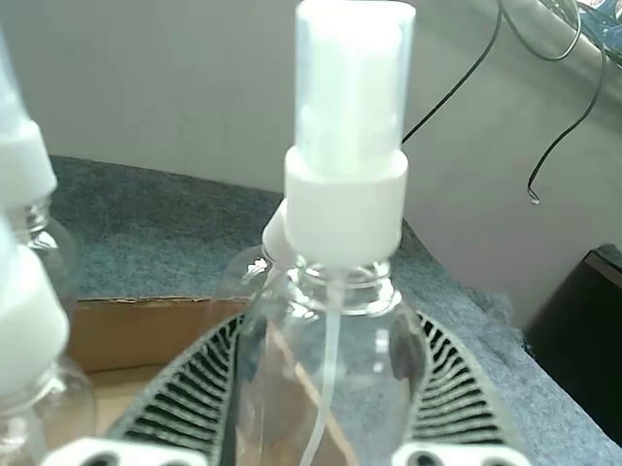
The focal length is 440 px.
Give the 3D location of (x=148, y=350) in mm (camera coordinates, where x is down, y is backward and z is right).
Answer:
(57, -214, -85)

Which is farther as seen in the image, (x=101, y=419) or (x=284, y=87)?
(x=284, y=87)

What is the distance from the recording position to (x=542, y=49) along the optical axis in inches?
18.60

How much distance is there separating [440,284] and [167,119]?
0.297 metres

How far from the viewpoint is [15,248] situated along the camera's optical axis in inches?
2.67

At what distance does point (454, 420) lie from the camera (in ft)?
0.280

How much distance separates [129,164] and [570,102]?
54.2cm

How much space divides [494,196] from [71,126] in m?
0.533

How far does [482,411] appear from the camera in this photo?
0.278ft

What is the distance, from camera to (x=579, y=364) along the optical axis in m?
0.959

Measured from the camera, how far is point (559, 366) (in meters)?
1.002

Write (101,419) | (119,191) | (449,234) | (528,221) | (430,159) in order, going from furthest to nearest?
1. (528,221)
2. (449,234)
3. (430,159)
4. (119,191)
5. (101,419)

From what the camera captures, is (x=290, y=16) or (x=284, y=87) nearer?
(x=290, y=16)

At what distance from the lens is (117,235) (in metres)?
0.295

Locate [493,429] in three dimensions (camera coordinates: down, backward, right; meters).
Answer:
(0.036, -0.081, 0.032)

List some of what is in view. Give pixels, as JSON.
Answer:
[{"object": "capped clear bottle", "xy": [336, 291]}]

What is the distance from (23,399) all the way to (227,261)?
9.63 inches

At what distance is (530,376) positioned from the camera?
14.46 inches
